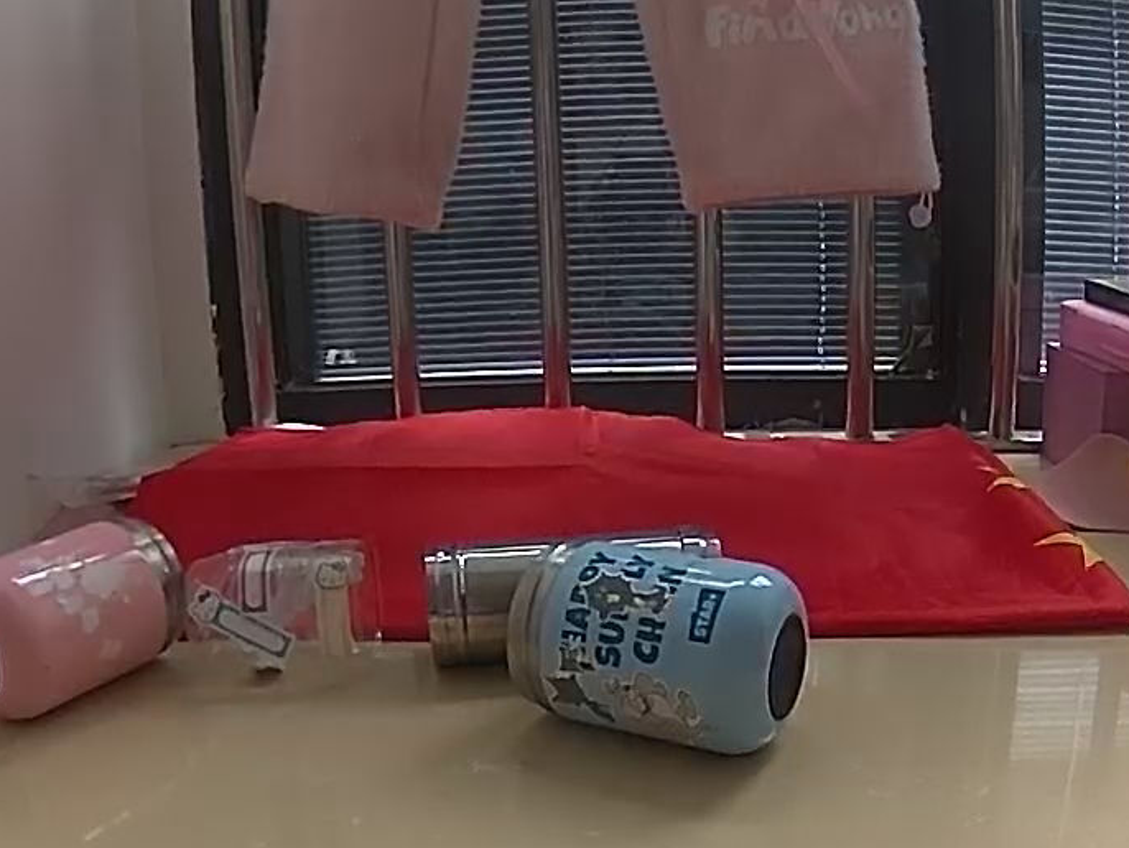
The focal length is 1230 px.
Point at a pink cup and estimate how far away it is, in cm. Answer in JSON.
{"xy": [58, 619], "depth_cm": 58.3}
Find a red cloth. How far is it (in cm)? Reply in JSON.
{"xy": [899, 537], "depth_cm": 78.2}
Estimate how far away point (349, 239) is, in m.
1.139
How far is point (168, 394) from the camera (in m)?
1.190
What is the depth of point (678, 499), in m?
0.817
